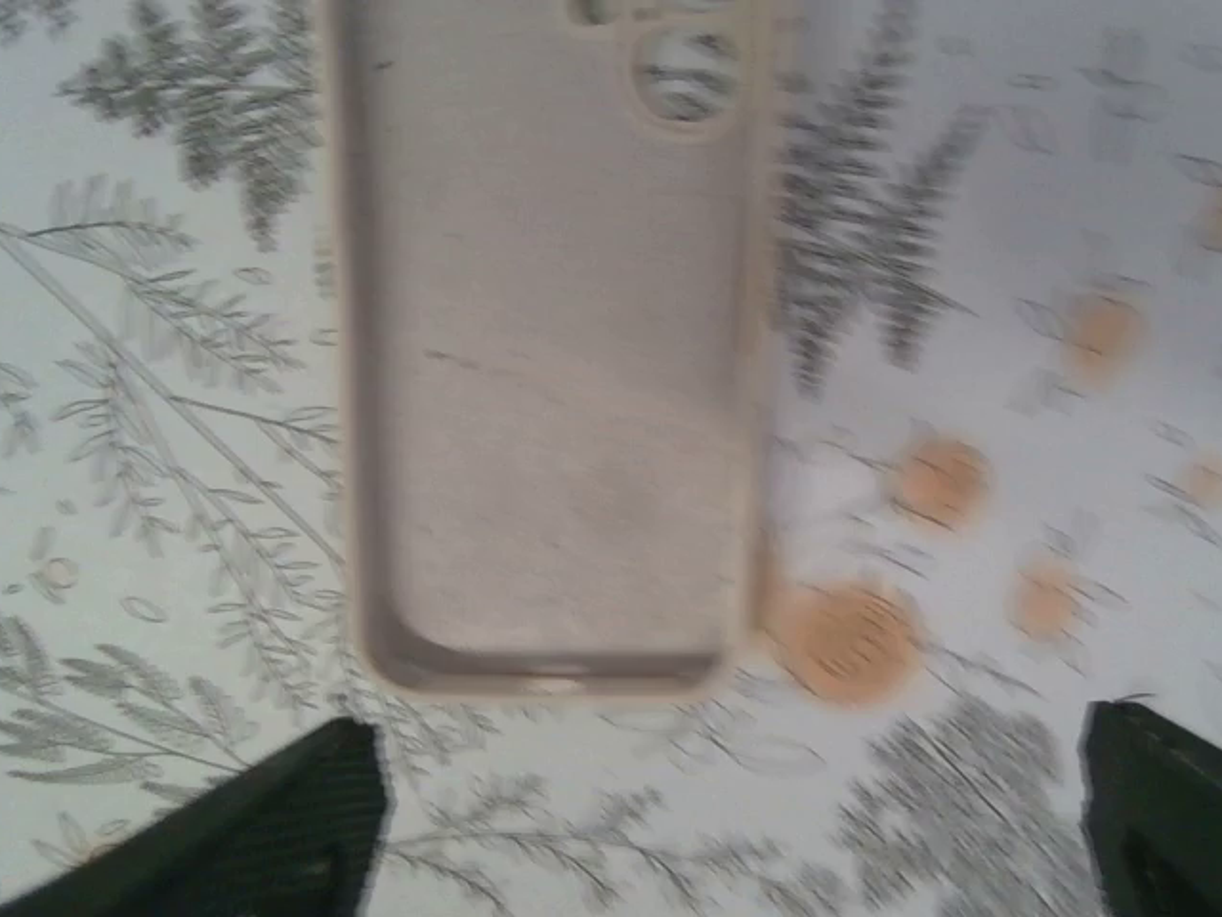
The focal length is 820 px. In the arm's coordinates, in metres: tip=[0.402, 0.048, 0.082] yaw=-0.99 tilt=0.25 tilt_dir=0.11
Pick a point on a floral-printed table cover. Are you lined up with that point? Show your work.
Floral-printed table cover: pixel (1156, 243)
Where the gripper would land: (703, 552)
Offset right in the image ≈ 0.090 m
Offset up in the image ≈ 0.059 m
Image right, in the arm's axes = (cos(yaw), sin(yaw)) = (cos(-0.99), sin(-0.99)) = (0.549, -0.836)
Image up, in the arm's axes = (-sin(yaw), cos(yaw)) = (0.836, 0.549)
Move = offset right · image right + offset up · image up = 0.090 · (0.549, -0.836) + 0.059 · (0.836, 0.549) = (0.099, -0.043) m
New position = tip + move = (0.402, 0.048) + (0.099, -0.043) = (0.501, 0.005) m
Distance to move = √(0.099² + (-0.043)²) = 0.108 m
Lined up (within 0.02 m)? 0.108 ≥ 0.02, so no
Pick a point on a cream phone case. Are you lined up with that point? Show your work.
Cream phone case: pixel (554, 123)
Where the gripper would land: (703, 552)
Offset right in the image ≈ -0.024 m
Offset up in the image ≈ 0.082 m
Image right, in the arm's axes = (cos(yaw), sin(yaw)) = (cos(-0.99), sin(-0.99)) = (0.549, -0.836)
Image up, in the arm's axes = (-sin(yaw), cos(yaw)) = (0.836, 0.549)
Move = offset right · image right + offset up · image up = -0.024 · (0.549, -0.836) + 0.082 · (0.836, 0.549) = (0.055, 0.065) m
New position = tip + move = (0.402, 0.048) + (0.055, 0.065) = (0.457, 0.113) m
Distance to move = √(0.055² + 0.065²) = 0.085 m
Lined up (within 0.02 m)? 0.085 ≥ 0.02, so no
